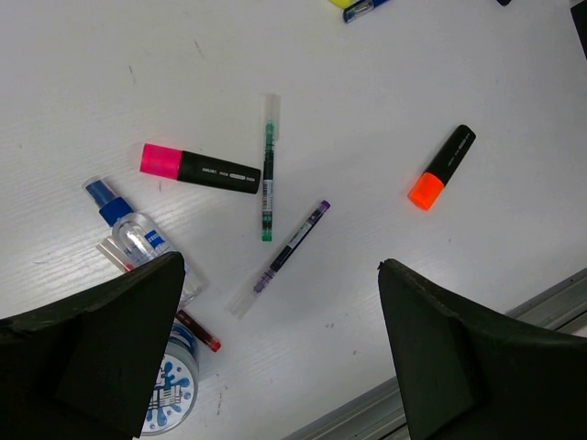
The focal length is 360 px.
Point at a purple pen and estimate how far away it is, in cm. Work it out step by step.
Position in the image: (241, 306)
Endpoints: (234, 313), (329, 204)
Size in the image = √((329 - 234)² + (313 - 204)²) = 145 px
True size ≈ 14.0 cm
Distance = focal length × true size / size in the image = 360 × 14.0 / 145 = 34.8 cm
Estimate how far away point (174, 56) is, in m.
0.33
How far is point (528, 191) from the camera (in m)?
0.43
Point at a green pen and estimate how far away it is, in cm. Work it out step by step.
Position in the image: (271, 100)
Endpoints: (265, 241), (272, 95)
Size in the image = √((272 - 265)² + (241 - 95)²) = 146 px
True size ≈ 14.2 cm
Distance = focal length × true size / size in the image = 360 × 14.2 / 146 = 35.0 cm
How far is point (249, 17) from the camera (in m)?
0.34
